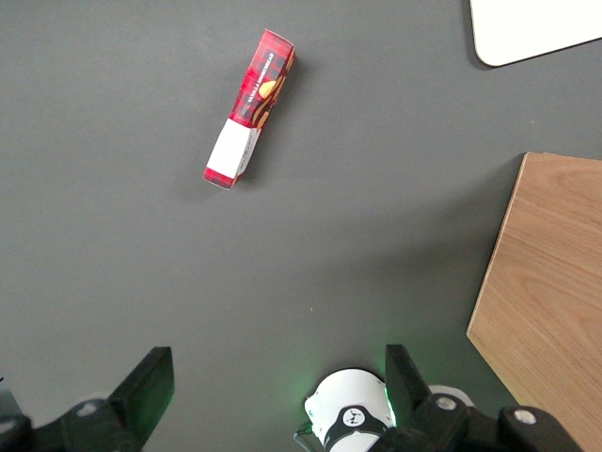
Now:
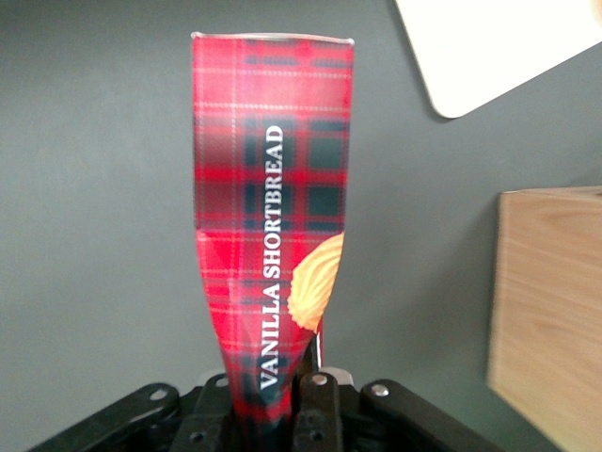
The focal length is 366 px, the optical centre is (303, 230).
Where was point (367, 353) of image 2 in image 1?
[359, 269]
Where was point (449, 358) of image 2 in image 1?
[433, 298]
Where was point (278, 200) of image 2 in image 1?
out of view
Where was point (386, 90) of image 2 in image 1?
[434, 26]
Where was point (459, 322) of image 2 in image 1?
[451, 267]
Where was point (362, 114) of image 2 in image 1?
[406, 44]
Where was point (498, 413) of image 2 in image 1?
[468, 365]
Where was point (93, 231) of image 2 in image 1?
[156, 96]
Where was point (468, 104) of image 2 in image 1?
[513, 56]
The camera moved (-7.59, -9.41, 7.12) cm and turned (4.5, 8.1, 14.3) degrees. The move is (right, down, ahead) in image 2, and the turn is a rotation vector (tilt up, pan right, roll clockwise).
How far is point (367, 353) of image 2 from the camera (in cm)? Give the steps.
In image 1: (359, 269)
Lens distortion: small
Without the rotation = (359, 269) rotated by (-4.5, -8.1, -14.3) degrees = (319, 289)
Parallax in y = 289 - 353 = -64 px
Pixels from centre = 289 - 230 = 59 px
Depth = (focal length · move down - pixels from centre · move ahead) / parallax = (366 · (-9.41) - 59 · 7.12) / (-64) = (-3444.06 - 420.08) / (-64) = -3864.14 / (-64) = 60.4 cm
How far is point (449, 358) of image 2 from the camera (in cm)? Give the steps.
In image 1: (433, 298)
Lens distortion: small
Without the rotation = (433, 298) rotated by (-4.5, -8.1, -14.3) degrees = (395, 297)
Parallax in y = 297 - 358 = -61 px
Pixels from centre = 297 - 230 = 67 px
Depth = (focal length · move down - pixels from centre · move ahead) / parallax = (366 · (-9.41) - 67 · 7.12) / (-61) = (-3444.06 - 477.04) / (-61) = -3921.1 / (-61) = 64.3 cm
